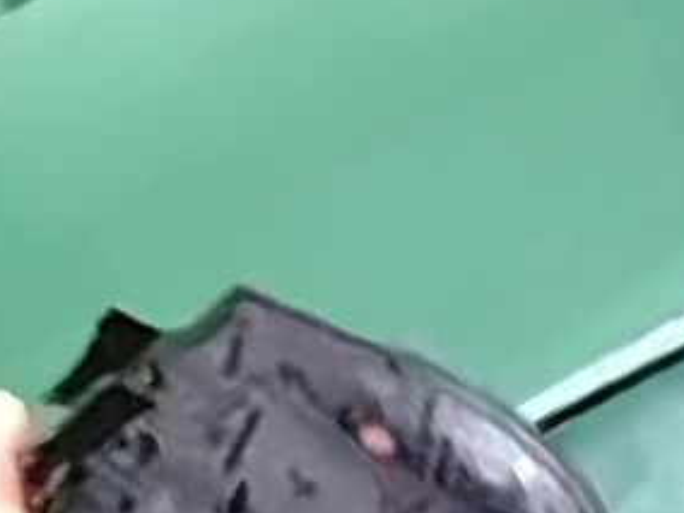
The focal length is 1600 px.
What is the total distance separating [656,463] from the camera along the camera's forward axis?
348 millimetres

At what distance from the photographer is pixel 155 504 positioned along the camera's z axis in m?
0.294

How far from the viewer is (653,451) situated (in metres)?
0.349

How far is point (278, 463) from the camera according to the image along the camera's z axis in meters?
0.286

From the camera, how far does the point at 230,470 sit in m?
0.289
